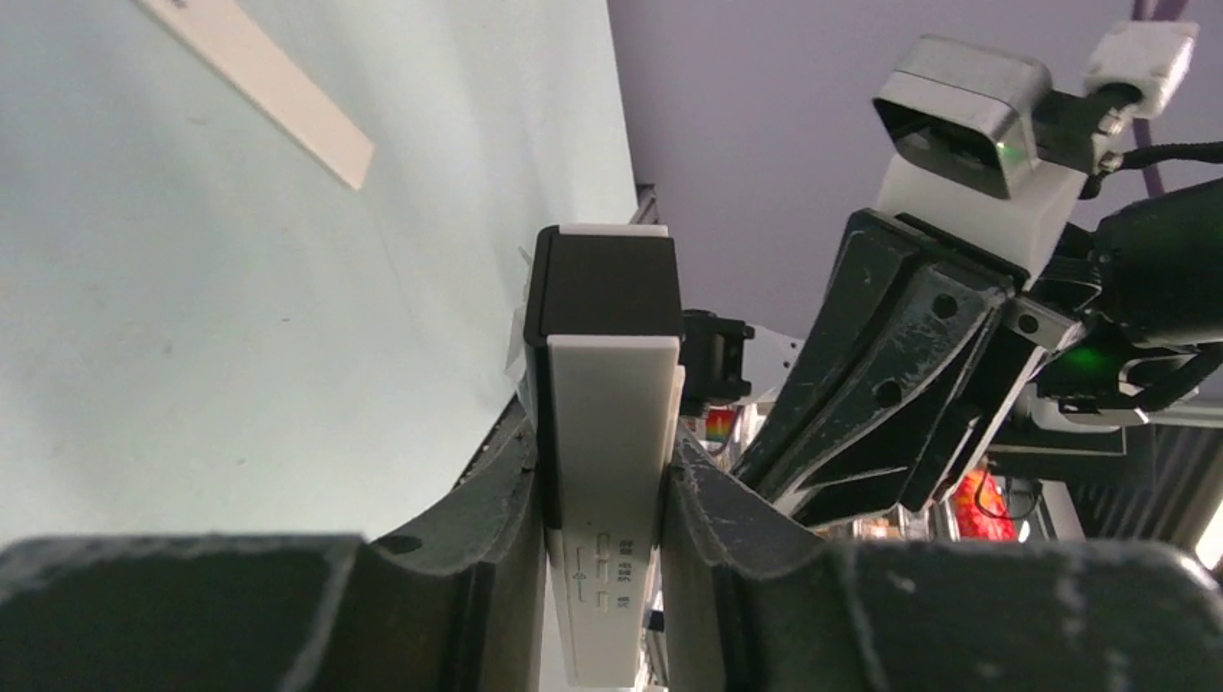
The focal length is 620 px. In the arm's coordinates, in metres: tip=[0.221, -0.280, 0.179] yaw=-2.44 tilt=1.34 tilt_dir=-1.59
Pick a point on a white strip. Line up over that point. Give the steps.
White strip: at (261, 78)
Spot straight below the gripper: (123, 397)
Gap right in the image ≈ 0.056 m
Gap up in the image ≈ 0.125 m
Image right, in the arm's axes = (cos(yaw), sin(yaw)) = (cos(-2.44), sin(-2.44)) = (-0.764, -0.645)
Image up, in the arm's axes = (-sin(yaw), cos(yaw)) = (0.645, -0.764)
Move = gap right × image right + gap up × image up = 0.056 × (-0.764, -0.645) + 0.125 × (0.645, -0.764) = (0.038, -0.132) m
Goal = tip + move = (0.221, -0.280) + (0.038, -0.132) = (0.259, -0.412) m
Length of the move = √(0.038² + (-0.132)²) = 0.137 m
Lined up before moving (within 0.02 m)? 0.137 ≥ 0.02, so no
